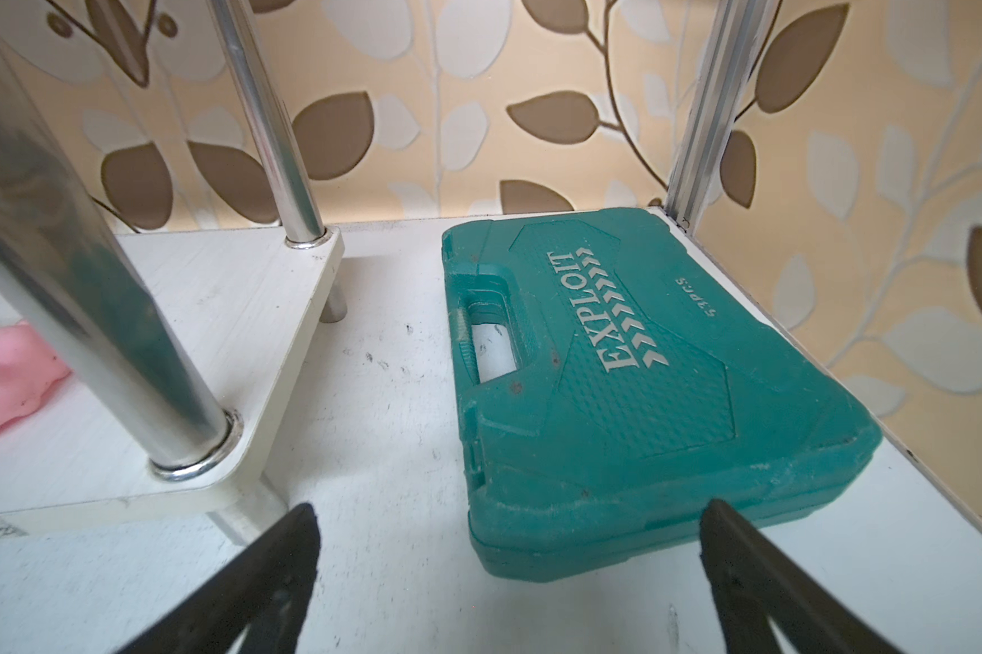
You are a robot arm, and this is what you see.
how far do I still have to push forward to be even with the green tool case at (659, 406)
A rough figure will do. ~0.08 metres
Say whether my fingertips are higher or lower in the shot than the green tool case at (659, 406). lower
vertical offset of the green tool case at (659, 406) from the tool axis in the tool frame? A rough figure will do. down: 0.03 metres
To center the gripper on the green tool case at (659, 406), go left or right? right
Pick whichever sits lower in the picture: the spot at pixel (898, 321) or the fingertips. the fingertips
